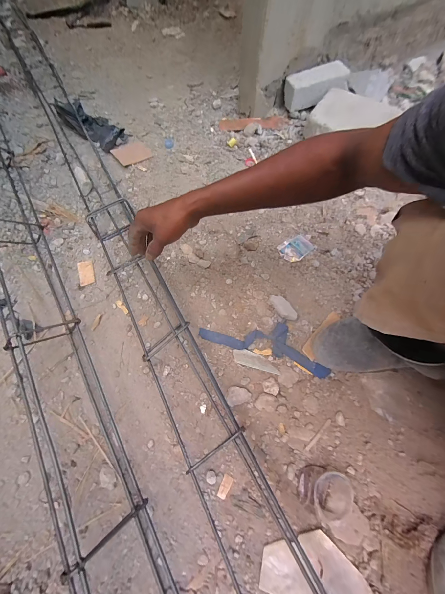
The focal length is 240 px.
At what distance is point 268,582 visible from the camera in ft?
1.253

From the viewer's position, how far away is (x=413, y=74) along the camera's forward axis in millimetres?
892

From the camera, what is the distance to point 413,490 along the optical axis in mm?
432

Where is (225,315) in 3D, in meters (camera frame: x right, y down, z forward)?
(0.006, 0.043, 0.563)

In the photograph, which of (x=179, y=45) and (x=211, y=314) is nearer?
(x=211, y=314)

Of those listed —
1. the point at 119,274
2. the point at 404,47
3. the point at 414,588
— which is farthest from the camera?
the point at 404,47

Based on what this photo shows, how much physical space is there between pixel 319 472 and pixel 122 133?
1.051 metres

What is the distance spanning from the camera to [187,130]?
0.849 meters

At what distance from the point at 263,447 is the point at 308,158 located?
483 mm

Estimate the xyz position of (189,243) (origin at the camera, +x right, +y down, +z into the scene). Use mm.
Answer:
(-89, -144, 647)

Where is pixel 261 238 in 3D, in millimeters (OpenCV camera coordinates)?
(105, -158, 653)

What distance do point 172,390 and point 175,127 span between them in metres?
0.871

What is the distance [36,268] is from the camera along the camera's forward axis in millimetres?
593

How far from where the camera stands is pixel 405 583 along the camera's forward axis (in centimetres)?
38.2

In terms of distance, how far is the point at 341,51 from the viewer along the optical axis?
76.5cm

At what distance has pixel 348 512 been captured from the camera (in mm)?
413

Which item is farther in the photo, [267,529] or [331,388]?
[331,388]

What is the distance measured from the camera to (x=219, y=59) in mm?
1036

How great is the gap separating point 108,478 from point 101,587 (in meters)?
0.134

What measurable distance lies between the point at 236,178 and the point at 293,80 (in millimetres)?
680

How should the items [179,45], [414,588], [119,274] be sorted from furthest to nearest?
[179,45]
[119,274]
[414,588]

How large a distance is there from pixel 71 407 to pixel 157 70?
1274 mm
